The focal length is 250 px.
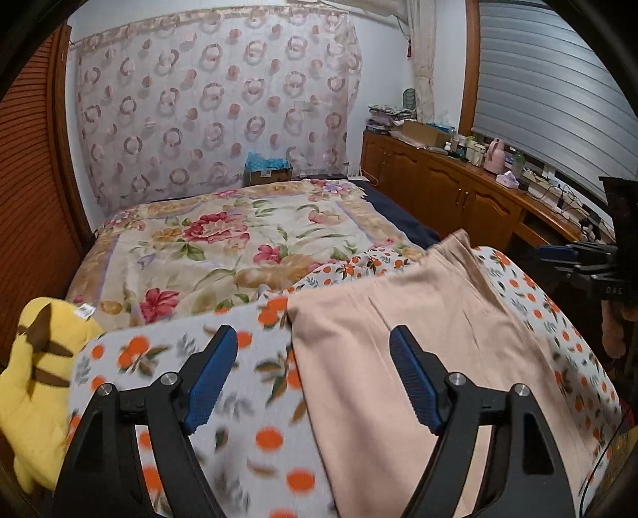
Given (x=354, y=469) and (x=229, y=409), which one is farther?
(x=229, y=409)

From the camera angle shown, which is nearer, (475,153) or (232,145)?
(475,153)

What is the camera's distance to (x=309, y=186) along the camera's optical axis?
122.3cm

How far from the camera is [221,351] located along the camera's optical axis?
0.312 ft

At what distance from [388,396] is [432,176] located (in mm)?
1545

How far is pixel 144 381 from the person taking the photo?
167 mm

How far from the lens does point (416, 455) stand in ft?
0.439

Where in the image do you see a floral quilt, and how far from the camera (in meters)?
[223, 243], 0.793 meters

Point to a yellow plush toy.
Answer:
(36, 383)

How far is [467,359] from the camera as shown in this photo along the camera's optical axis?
0.649 feet

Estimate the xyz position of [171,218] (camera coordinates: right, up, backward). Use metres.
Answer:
(-0.615, 0.214, -0.930)

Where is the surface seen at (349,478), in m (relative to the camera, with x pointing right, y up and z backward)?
(0.025, -0.146, -0.123)

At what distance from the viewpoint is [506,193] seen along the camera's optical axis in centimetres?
91.8

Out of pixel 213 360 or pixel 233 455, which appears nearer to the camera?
pixel 213 360

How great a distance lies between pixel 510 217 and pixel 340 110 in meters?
1.474

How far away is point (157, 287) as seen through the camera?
604 mm

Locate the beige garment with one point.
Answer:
(419, 339)

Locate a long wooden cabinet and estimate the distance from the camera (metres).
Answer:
(451, 195), 1.269 metres

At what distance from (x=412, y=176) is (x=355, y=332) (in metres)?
1.618

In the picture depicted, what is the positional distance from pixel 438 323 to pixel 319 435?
0.167 m

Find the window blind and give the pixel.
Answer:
[550, 92]

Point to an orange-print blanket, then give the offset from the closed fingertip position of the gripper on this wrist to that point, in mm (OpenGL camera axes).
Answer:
(247, 395), offset (-52, -67, -44)

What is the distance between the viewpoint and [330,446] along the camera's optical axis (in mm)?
142
